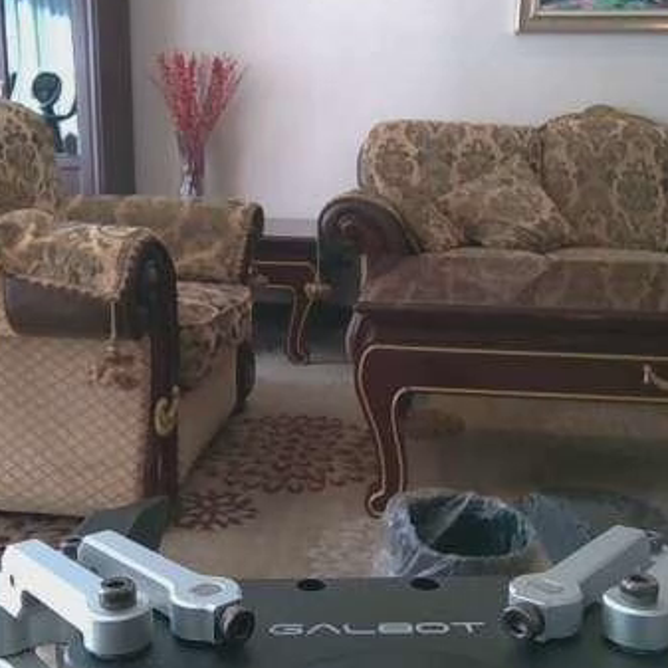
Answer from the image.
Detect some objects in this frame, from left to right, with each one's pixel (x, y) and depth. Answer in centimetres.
- glass vase: [193, 163]; 361.0 cm
- red flower bouquet: [197, 90]; 362.1 cm
- patterned cushion: [205, 240]; 233.4 cm
- patterned cushion: [213, 318]; 187.9 cm
- wooden side table: [286, 256]; 298.2 cm
- patterned cushion: [413, 165]; 334.1 cm
- trash can: [433, 532]; 129.4 cm
- patterned cushion: [500, 209]; 312.1 cm

